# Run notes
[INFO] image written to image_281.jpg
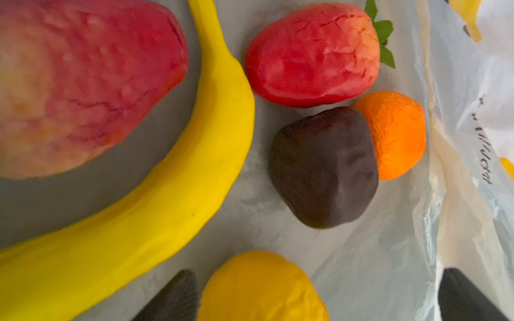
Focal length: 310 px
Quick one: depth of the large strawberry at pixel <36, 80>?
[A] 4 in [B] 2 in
[A]
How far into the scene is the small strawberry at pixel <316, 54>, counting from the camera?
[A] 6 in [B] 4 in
[A]
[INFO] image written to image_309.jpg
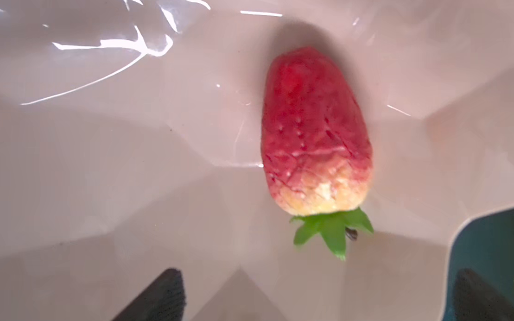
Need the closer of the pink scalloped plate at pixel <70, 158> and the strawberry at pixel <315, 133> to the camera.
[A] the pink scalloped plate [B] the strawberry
[B]
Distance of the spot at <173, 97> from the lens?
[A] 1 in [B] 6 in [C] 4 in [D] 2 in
[B]
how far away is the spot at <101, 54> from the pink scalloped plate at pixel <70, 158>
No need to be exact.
2 in
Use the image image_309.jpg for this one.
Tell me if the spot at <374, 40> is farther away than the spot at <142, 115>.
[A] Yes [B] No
[B]
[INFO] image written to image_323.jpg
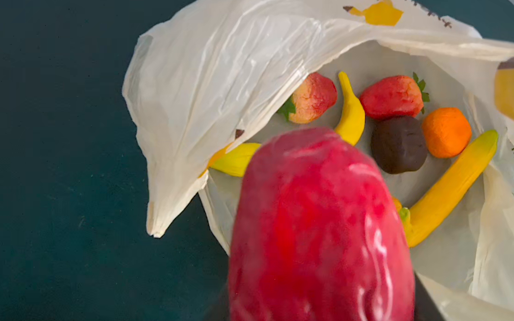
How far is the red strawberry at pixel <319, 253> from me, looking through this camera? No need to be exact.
3 in
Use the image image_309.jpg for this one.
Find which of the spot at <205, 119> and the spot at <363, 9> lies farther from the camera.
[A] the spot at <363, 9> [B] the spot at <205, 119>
[B]
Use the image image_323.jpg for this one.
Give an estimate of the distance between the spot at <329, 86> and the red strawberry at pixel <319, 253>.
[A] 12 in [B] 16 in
[A]
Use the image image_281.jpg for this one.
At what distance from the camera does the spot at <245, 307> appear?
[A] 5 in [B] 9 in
[A]
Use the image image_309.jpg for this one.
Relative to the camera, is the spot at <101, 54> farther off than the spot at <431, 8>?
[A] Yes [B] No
[A]
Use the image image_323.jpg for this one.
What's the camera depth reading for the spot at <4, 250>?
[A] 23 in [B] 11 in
[B]
